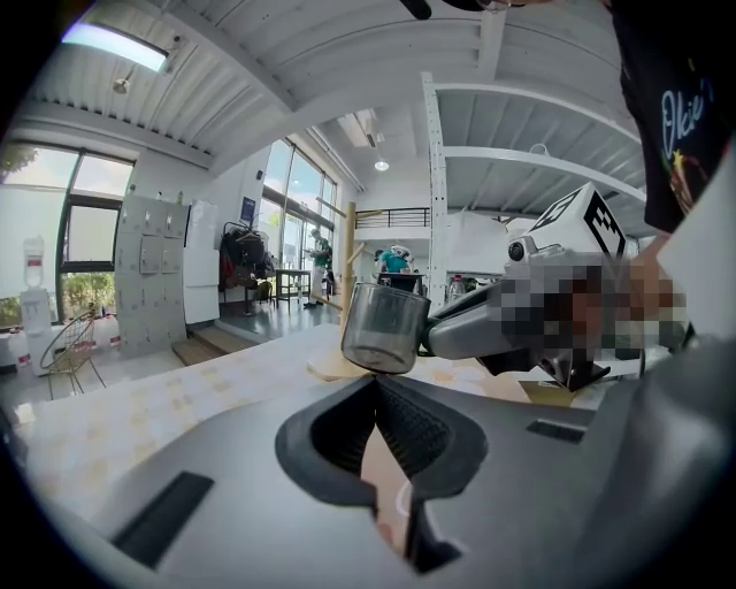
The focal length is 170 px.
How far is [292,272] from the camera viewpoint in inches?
126.84

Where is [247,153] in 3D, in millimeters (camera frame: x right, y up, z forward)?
(-1712, 1883, 1725)

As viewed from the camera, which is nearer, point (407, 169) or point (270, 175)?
point (270, 175)

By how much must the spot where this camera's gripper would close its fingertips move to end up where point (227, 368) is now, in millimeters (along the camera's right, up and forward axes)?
(-292, -103, 156)

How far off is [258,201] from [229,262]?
1.55 metres

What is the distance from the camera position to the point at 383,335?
0.346 feet

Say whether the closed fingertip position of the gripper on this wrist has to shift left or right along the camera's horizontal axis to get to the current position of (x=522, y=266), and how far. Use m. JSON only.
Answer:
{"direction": "right", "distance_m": 0.126}

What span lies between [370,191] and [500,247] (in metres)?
7.01

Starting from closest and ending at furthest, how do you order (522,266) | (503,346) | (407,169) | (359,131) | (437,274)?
(503,346) → (522,266) → (437,274) → (359,131) → (407,169)

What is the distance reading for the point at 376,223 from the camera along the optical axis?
682.8 centimetres

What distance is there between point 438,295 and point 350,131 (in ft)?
19.94

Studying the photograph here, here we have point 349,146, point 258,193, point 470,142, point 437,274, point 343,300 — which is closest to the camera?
point 343,300

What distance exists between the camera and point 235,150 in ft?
5.27

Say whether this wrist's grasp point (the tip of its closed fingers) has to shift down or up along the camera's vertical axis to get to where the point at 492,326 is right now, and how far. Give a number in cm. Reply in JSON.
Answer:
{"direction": "up", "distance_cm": 3.2}

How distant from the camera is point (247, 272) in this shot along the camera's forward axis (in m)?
2.29

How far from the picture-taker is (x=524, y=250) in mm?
122

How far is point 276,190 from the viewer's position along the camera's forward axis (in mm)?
3691

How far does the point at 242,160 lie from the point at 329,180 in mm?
4590

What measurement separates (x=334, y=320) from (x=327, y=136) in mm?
5551

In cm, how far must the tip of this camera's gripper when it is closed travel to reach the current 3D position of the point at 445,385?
23.9

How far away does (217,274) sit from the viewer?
1.98 m

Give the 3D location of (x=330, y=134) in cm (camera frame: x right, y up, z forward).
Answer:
(-127.3, 482.8, 424.4)

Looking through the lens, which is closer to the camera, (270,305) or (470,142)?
(470,142)

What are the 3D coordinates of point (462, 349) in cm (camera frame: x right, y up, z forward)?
(5.5, -3.6, 9.5)

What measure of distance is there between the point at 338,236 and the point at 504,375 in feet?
21.53

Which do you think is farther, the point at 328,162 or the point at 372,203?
the point at 372,203

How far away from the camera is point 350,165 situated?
563.0cm
